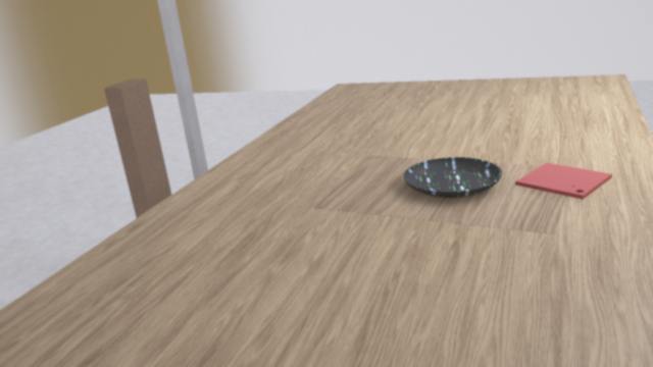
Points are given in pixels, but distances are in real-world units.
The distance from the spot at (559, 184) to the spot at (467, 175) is 17.6 centimetres.
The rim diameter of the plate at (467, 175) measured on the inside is 18.2 centimetres.
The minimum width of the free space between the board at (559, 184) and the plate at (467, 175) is 2.8 centimetres.
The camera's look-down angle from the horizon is 21°.
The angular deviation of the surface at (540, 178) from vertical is 90°.
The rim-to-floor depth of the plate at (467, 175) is 2.1 centimetres.
